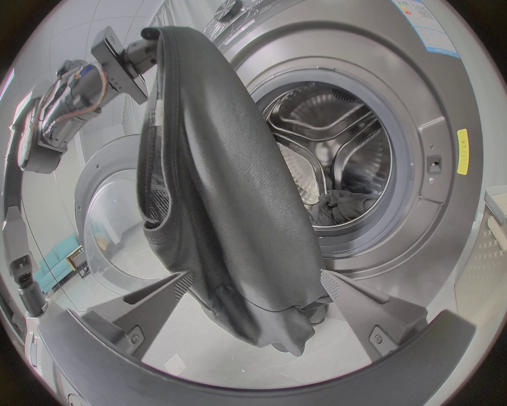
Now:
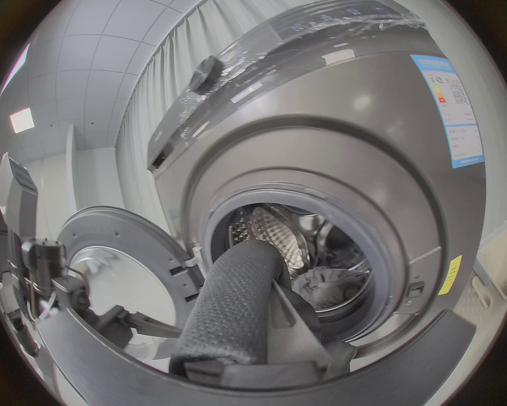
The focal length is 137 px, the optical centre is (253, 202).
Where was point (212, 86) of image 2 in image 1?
[233, 16]
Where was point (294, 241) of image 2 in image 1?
[312, 176]
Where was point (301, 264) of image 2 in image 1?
[318, 196]
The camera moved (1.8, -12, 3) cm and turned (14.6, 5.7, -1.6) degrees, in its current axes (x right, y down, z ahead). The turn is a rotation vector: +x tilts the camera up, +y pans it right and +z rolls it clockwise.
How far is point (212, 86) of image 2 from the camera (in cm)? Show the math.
In image 1: (233, 16)
Lens distortion: too large to triangulate
Depth by eye ≈ 14.1 cm
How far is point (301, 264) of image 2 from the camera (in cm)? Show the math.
In image 1: (318, 196)
Lens distortion: too large to triangulate
Depth by eye ≈ 46.9 cm
